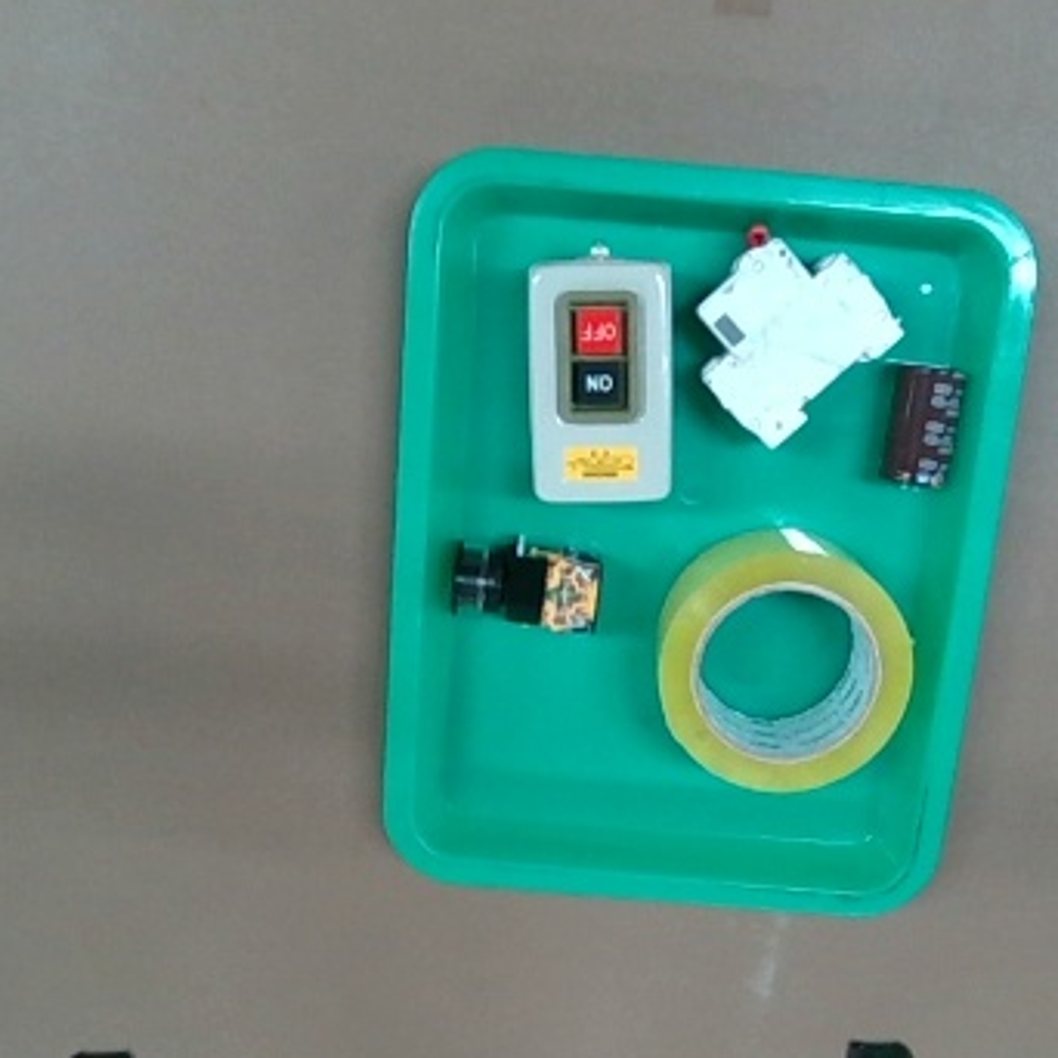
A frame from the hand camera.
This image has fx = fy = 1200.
If told to leave out the narrower object, which of the green tray located at 539,774 or the tape would you keep?
[A] the green tray [B] the tape
A
With the green tray located at 539,774 in the right hand and the tape in the left, each pinched across its width, which hand has the larger gap between its fingers, left arm or right arm?
[A] right arm [B] left arm
A
Would you be wrong to say the tape is in neither the centre nor the right of the picture?
[A] yes [B] no
A
